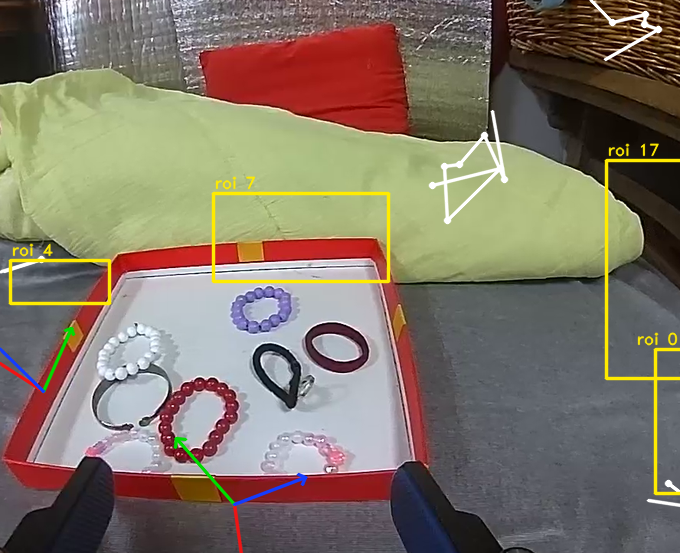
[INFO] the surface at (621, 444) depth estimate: 28.9 cm
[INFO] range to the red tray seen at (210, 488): 23.4 cm
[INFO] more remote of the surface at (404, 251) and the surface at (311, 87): The surface at (311, 87)
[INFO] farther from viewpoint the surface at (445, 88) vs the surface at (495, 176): The surface at (445, 88)
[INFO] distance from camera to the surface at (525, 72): 90.0 cm
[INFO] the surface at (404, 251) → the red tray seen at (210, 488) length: 29.5 cm
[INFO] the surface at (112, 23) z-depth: 85.2 cm
